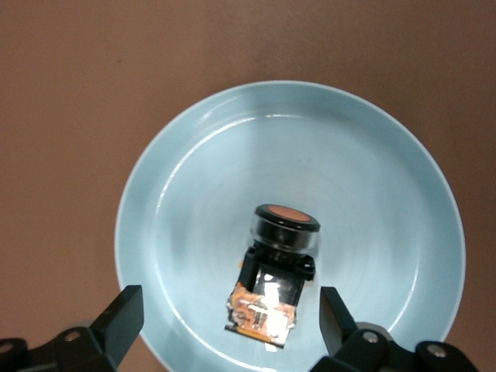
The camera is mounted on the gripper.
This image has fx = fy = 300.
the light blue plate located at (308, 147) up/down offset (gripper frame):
8.5 centimeters up
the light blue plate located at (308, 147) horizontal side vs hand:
Right
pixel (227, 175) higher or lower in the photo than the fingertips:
Higher
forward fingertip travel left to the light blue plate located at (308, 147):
0.9 centimeters
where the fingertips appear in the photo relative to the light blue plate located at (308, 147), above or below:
Below
